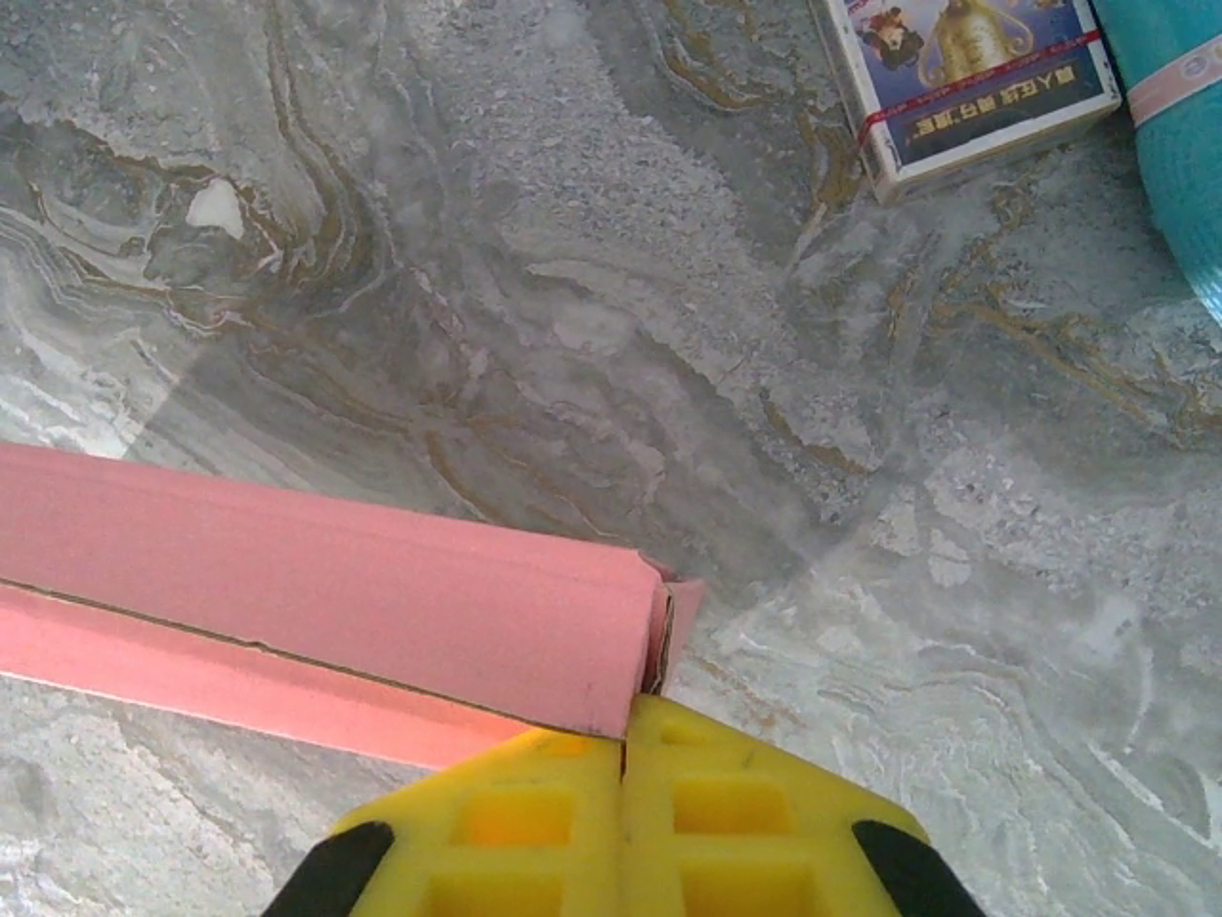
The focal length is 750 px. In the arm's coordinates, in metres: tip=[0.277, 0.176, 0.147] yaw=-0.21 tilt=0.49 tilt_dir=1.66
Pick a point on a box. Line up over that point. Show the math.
Box: pixel (327, 583)
Where the gripper would land: (688, 589)
Error right in the picture ≈ -0.040 m
Error up in the picture ≈ 0.020 m
Picture right, in the arm's axes = (cos(yaw), sin(yaw)) = (cos(-0.21), sin(-0.21)) = (0.978, -0.208)
Picture up, in the arm's axes = (-sin(yaw), cos(yaw)) = (0.208, 0.978)
Move = error right · picture right + error up · picture up = -0.040 · (0.978, -0.208) + 0.020 · (0.208, 0.978) = (-0.035, 0.028) m
Goal = tip + move = (0.277, 0.176) + (-0.035, 0.028) = (0.242, 0.204) m
Distance to move = √((-0.035)² + 0.028²) = 0.045 m
Lined up before the move (within 0.02 m)? 0.045 ≥ 0.02, so no
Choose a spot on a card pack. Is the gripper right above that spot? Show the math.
Card pack: pixel (974, 65)
Where the gripper would land: (688, 589)
Error right in the picture ≈ 0.080 m
Error up in the picture ≈ 0.139 m
Picture right, in the arm's axes = (cos(yaw), sin(yaw)) = (cos(-0.21), sin(-0.21)) = (0.978, -0.208)
Picture up, in the arm's axes = (-sin(yaw), cos(yaw)) = (0.208, 0.978)
Move = error right · picture right + error up · picture up = 0.080 · (0.978, -0.208) + 0.139 · (0.208, 0.978) = (0.107, 0.119) m
Goal = tip + move = (0.277, 0.176) + (0.107, 0.119) = (0.384, 0.295) m
Distance to move = √(0.107² + 0.119²) = 0.160 m
Lined up (within 0.02 m)? 0.160 ≥ 0.02, so no
